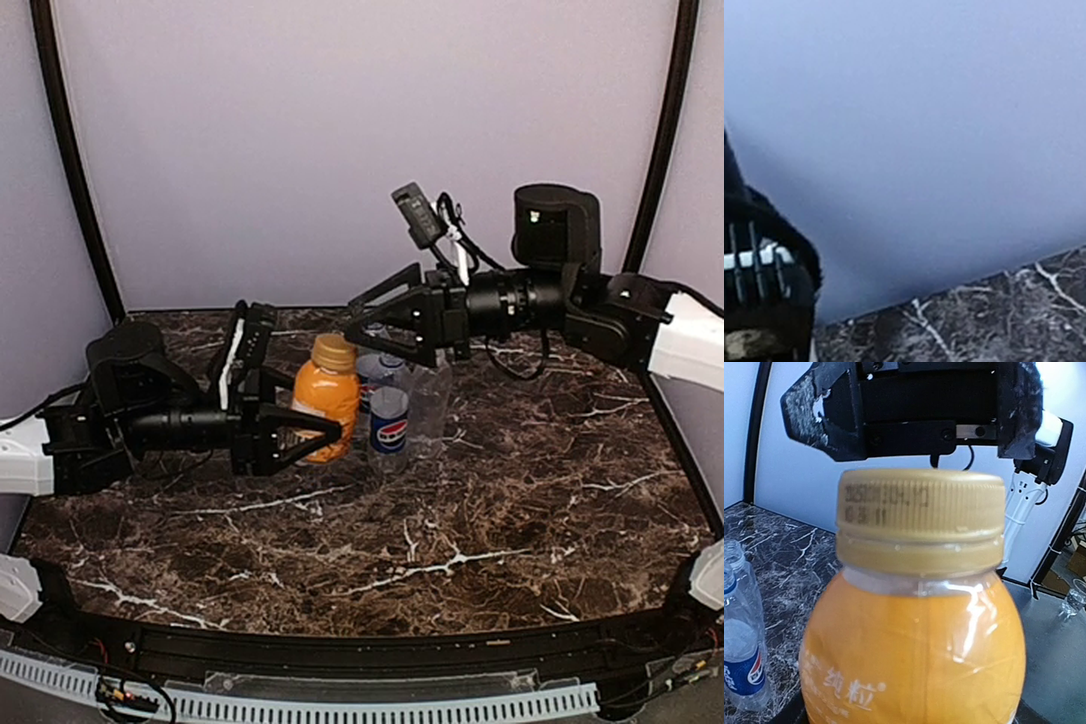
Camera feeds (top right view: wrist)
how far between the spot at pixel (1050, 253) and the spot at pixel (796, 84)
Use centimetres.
Best guess: 40.5 cm.
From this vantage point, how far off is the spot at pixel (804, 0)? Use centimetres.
Estimated at 61.0 cm.
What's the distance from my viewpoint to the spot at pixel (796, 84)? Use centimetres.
It's 64.4 cm away.
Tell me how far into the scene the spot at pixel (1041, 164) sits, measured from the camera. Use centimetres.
Looks like 74.5 cm.
